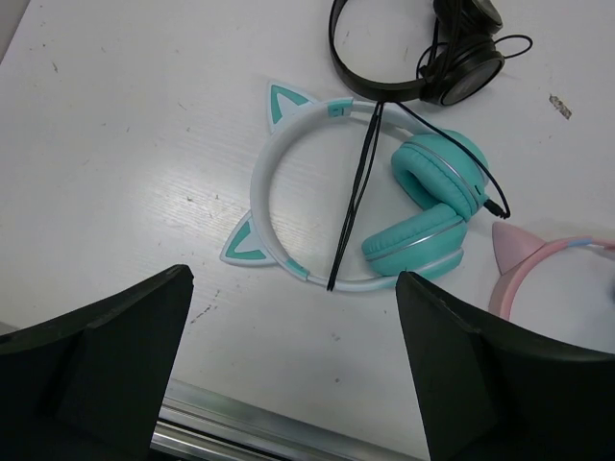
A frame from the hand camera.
what is distance of the spot at pixel (x=281, y=255) to the camera
Report lengths in inches. Answer: It's roughly 13.0 inches from the lens.
How far off is the spot at pixel (x=61, y=65) from whoever took this picture (inches)? Answer: The depth is 14.2 inches.
camera to the spot at pixel (x=455, y=181) distance pls
Report lengths in inches. Answer: Around 11.8 inches.
Looking at this photo, what's the depth of the spot at pixel (x=181, y=255) (inches)? Answer: Looks like 13.9 inches.
How far into the scene is the spot at pixel (x=545, y=23), counting from the camera (inches)? Answer: Roughly 16.0 inches.
How far apart are the spot at pixel (x=455, y=181) and the spot at pixel (x=61, y=65) in real space, point to point (inches)? Answer: Roughly 15.0 inches in a straight line.
Where along the depth axis is the spot at pixel (x=471, y=52), counting from the camera (inches)? Answer: 12.7 inches, roughly.
The spot at pixel (x=356, y=232) — depth (inches)? Answer: 14.4 inches, roughly.
